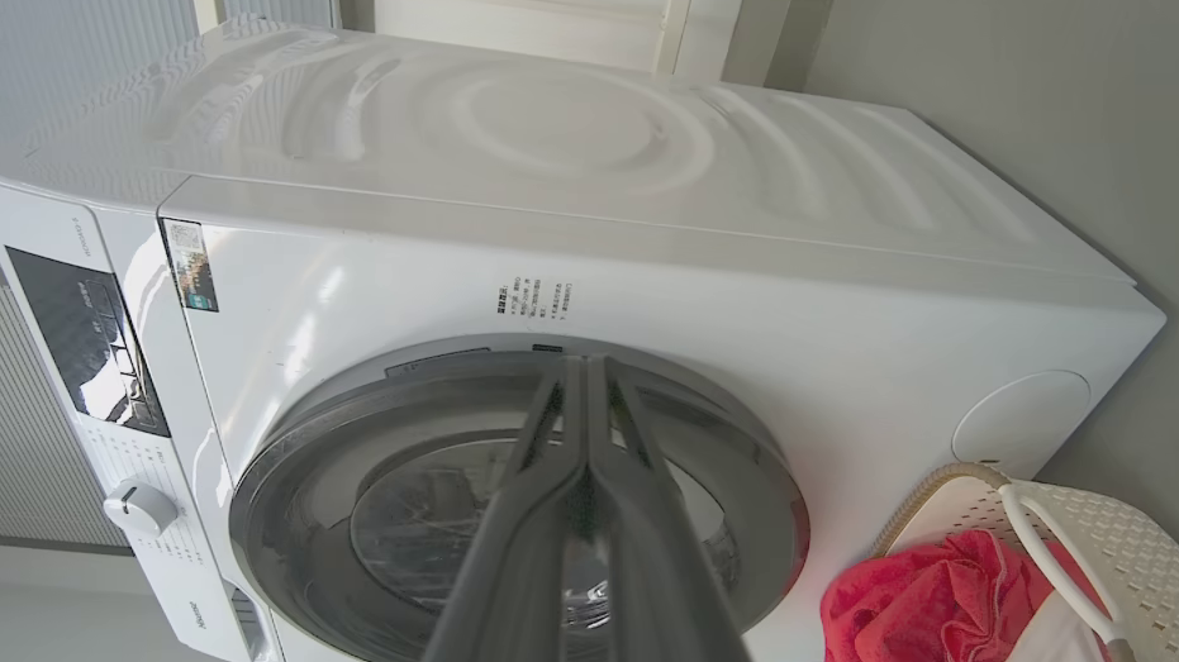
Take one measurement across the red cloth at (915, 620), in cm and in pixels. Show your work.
Physical size ≈ 15.6 cm
Endpoints: (830, 587), (1007, 656)
Apparent size = √((1007 − 830)² + (656 − 587)²) = 190 px
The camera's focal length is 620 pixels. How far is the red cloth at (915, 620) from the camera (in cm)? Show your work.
Distance from the camera = focal length × physical size / apparent size = 620 × 15.6 / 190 = 50.9 cm
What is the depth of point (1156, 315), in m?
0.446
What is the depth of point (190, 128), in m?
0.478
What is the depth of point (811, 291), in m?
0.424
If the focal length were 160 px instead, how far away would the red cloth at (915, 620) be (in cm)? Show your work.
Distance from the camera = focal length × physical size / apparent size = 160 × 15.6 / 190 = 13.1 cm
